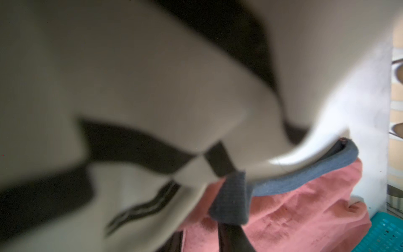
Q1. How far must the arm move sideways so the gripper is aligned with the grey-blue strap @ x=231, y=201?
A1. 16 millimetres to the right

